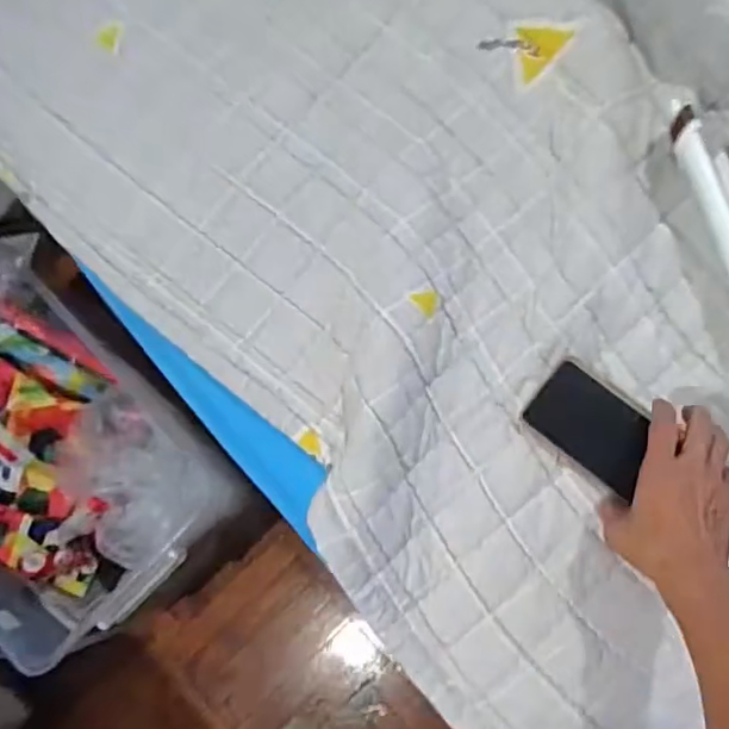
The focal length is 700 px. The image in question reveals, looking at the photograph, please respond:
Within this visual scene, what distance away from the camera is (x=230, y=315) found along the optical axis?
75.1cm

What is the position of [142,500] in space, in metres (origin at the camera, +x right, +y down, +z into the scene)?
(-0.314, 0.203, 1.067)

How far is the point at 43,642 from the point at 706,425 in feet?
3.31

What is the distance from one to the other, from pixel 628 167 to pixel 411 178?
0.20 m

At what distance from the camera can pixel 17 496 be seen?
1.08 m

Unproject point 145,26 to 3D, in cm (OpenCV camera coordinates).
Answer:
(-22.1, -35.0, 82.9)

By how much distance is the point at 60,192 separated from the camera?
84.7cm

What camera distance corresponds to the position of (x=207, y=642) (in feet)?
4.14

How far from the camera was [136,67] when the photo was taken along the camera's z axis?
0.83 metres

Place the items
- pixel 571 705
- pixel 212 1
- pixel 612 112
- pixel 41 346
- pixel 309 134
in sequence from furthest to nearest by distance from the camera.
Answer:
pixel 41 346 > pixel 212 1 > pixel 309 134 > pixel 612 112 > pixel 571 705

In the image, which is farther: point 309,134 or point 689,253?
point 309,134

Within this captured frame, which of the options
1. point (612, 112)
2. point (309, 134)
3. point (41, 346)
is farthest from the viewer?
point (41, 346)

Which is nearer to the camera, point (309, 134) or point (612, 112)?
point (612, 112)

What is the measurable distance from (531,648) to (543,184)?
1.420 ft

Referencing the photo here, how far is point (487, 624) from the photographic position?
61.4cm

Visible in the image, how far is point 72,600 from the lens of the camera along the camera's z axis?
1.15 m

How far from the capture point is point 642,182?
0.64 m

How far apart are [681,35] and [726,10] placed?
3.9cm

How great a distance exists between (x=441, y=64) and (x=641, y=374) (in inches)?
14.27

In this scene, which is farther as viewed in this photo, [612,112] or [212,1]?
[212,1]

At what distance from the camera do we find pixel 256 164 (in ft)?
2.50

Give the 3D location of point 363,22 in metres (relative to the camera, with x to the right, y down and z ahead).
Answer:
(0.007, -0.336, 0.747)

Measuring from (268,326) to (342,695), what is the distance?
2.488 ft
